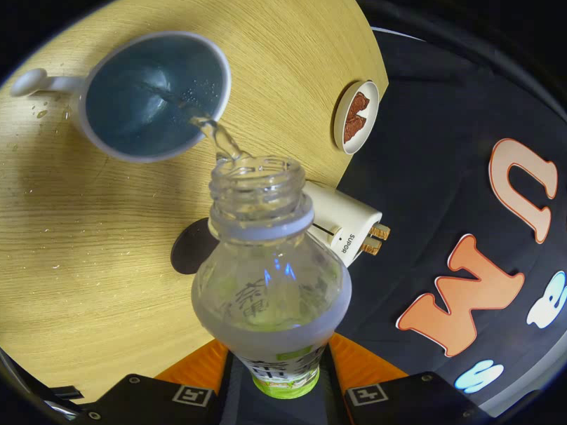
Question: In terms of distance to the camera, which is greater: the point at (338, 135) or the tilted bottle @ (270, 283)?
Answer: point at (338, 135)

Question: In terms of distance to the camera, which is greater: the point at (429, 230) or the point at (144, 297)?
Answer: point at (429, 230)

Question: In terms of distance to the camera, which is greater: the point at (393, 142) or the point at (189, 309)?
Answer: point at (393, 142)

